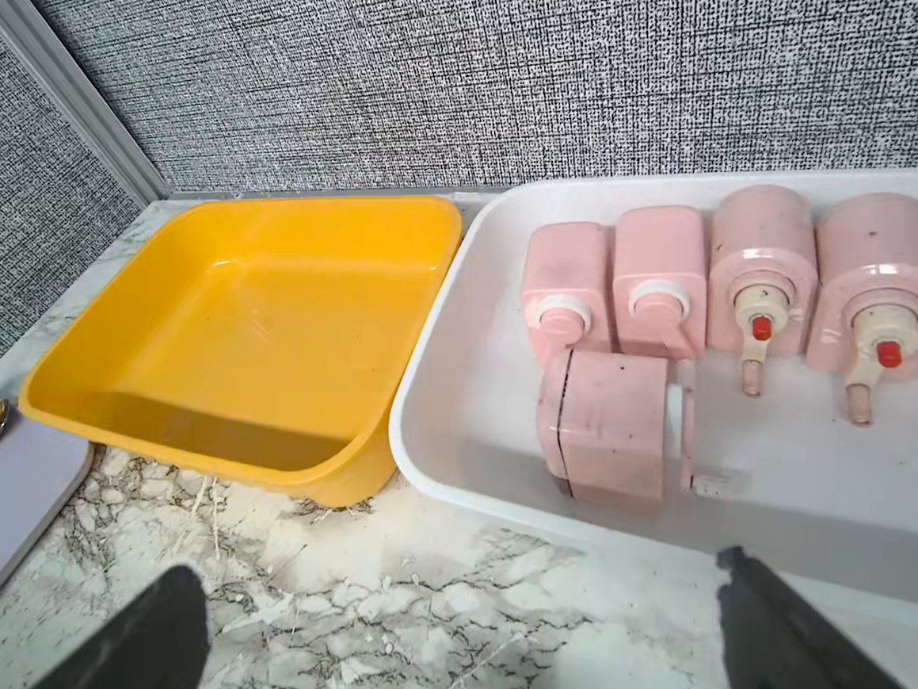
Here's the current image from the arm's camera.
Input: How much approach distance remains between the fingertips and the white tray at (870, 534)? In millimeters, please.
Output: 130 mm
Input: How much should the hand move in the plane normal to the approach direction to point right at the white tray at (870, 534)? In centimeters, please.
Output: Right 20.7 cm and down 13.3 cm
